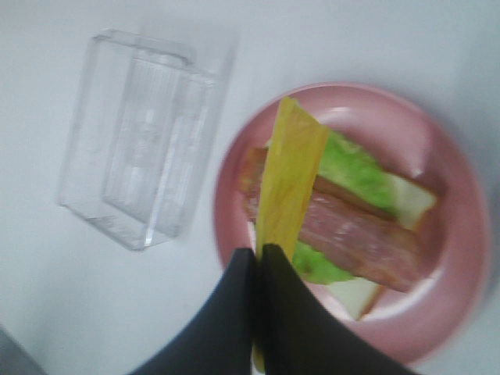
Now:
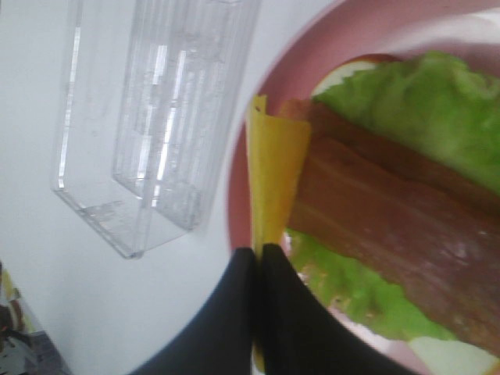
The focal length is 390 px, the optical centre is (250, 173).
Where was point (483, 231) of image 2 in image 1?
[355, 216]
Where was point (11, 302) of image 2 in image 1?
out of view
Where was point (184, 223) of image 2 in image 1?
[170, 231]
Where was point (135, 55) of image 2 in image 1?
[129, 109]
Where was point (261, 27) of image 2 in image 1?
[231, 101]
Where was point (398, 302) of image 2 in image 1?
[317, 261]
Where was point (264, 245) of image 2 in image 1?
on the gripper
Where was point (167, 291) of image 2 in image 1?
[152, 286]
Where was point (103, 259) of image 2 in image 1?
[89, 269]
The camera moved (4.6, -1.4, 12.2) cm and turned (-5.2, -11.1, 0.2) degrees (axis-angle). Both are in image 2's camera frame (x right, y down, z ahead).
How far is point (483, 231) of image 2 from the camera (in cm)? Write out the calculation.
Same point in image 1: (355, 216)
Lens distortion: small
Without the rotation = (355, 216) rotated by (5.2, 11.1, -0.2) degrees = (441, 182)
Shift in y = 182 − 231 = -49 px
Pixels from centre = 182 − 173 = 9 px
Depth = (focal length × move down − pixels from centre × move ahead) / shift = (390 × (-1.4) − 9 × 12.2) / (-49) = (-546 − 109.8) / (-49) = -655.8 / (-49) = 13.4 cm
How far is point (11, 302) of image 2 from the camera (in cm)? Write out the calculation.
Same point in image 1: out of view, so can't triangulate
Estimated depth ≈ 88.0 cm
